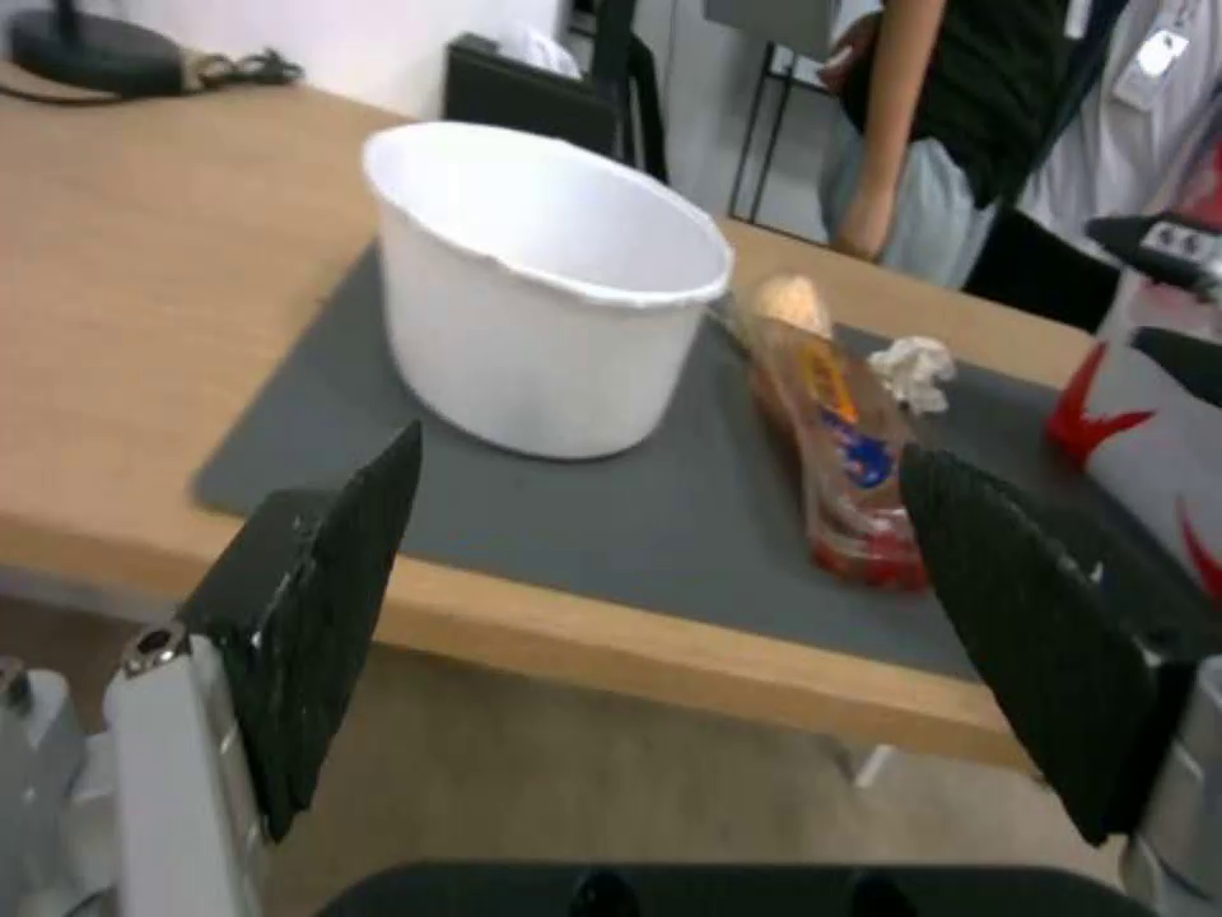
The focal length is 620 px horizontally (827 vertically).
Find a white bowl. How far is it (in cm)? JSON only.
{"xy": [554, 278], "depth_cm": 29.4}
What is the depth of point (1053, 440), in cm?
58.5
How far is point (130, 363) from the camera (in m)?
0.339
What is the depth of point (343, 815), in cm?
98.5
